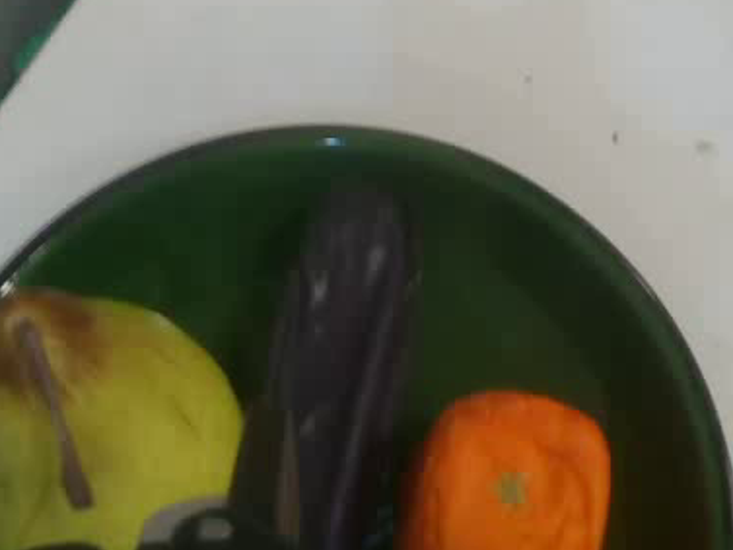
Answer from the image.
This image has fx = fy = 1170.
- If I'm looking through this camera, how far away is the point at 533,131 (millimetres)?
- About 397 millimetres from the camera.
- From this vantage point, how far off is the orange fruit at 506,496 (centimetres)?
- I'd say 31.2 centimetres.
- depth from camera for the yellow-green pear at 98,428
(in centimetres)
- It's 26.6 centimetres away.
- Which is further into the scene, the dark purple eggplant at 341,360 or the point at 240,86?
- The point at 240,86.
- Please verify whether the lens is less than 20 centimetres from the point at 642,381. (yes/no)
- no
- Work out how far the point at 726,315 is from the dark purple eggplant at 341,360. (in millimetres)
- Estimated: 128 millimetres.
